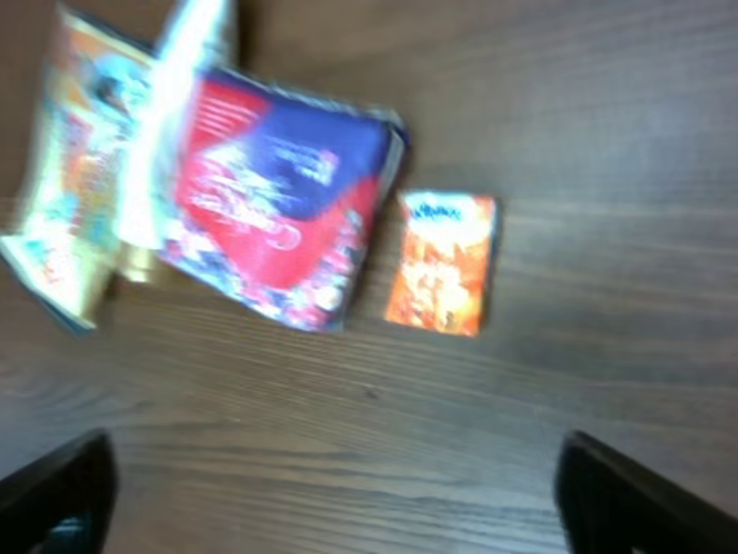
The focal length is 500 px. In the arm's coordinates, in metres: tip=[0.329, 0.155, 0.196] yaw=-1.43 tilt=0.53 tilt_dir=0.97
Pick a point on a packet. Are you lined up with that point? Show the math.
Packet: at (438, 285)
Going straight down, the gripper lands at: (474, 317)
Offset right in the picture ≈ -0.018 m
Offset up in the picture ≈ 0.016 m
Picture right, in the arm's axes = (cos(yaw), sin(yaw)) = (cos(-1.43), sin(-1.43)) = (0.140, -0.990)
Picture up, in the arm's axes = (-sin(yaw), cos(yaw)) = (0.990, 0.140)
Move = offset right × picture right + offset up × picture up = -0.018 × (0.140, -0.990) + 0.016 × (0.990, 0.140) = (0.013, 0.020) m
Goal = tip + move = (0.329, 0.155) + (0.013, 0.020) = (0.342, 0.175) m
Distance to move = √(0.013² + 0.020²) = 0.024 m
Lined up (within 0.02 m)? 0.024 ≥ 0.02, so no
